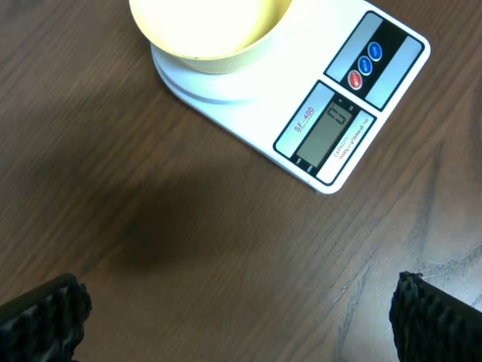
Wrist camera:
What's the left-right, up-down, front-back correction to get the jaws on the red button (cm)? Answer in a sentence.
The fingertips need to go 9.0 cm right, 3.3 cm up and 20.0 cm forward.
In this image, is the scale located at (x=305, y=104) less than 10 cm from the tips of the fingers? Write 1 for yes and 0 for no.
0
